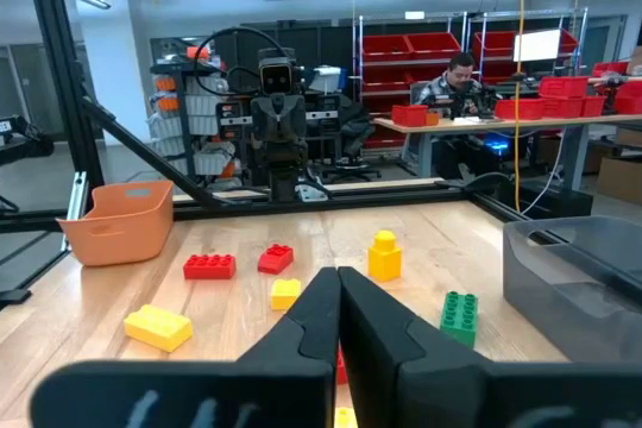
**The green studded plastic brick @ [458, 325] would end up on which side, right or left, if the picture were turned through 180°?
A) right
B) left**
B) left

**Turn this picture upside down. Is the yellow brick @ [157, 327] then on the left or right of the green studded plastic brick @ [458, 325]?
A) left
B) right**
B) right

